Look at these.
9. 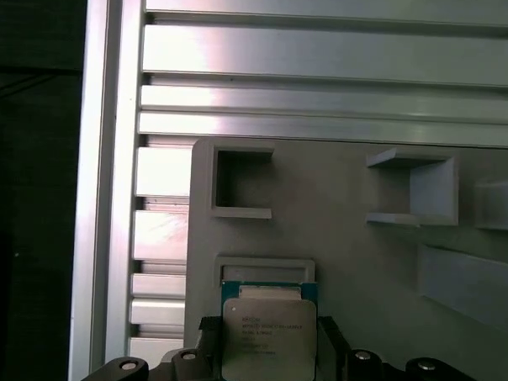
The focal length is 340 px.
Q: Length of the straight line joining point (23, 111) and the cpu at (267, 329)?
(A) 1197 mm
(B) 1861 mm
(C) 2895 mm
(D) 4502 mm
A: (A)
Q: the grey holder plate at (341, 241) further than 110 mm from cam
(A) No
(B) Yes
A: (B)
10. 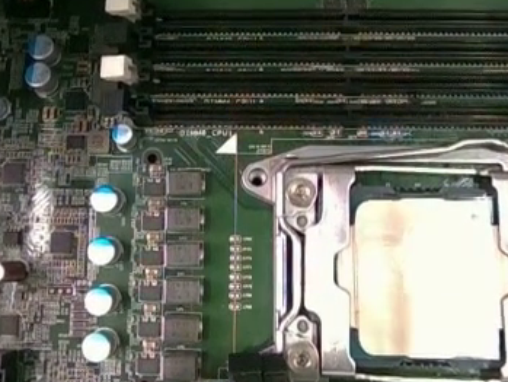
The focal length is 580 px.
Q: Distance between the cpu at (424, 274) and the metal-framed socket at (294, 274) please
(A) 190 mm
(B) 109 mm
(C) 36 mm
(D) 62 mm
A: (C)
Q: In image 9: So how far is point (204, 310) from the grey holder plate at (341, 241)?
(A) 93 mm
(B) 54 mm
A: (A)
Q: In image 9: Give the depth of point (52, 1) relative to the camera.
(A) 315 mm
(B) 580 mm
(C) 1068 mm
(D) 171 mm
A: (C)
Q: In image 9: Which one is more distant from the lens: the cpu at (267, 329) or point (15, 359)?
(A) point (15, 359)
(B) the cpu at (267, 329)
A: (A)
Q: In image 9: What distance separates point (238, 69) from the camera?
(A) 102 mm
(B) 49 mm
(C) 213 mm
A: (C)
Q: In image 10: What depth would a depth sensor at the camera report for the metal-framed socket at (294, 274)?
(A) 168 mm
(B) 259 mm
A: (A)
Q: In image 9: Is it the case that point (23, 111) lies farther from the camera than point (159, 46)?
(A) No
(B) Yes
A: (B)
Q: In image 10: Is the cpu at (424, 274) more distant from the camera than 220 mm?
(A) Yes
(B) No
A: (B)
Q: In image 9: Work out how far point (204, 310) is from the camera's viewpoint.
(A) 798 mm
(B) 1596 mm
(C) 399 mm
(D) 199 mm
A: (D)
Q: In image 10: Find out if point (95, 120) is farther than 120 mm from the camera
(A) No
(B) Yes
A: (B)
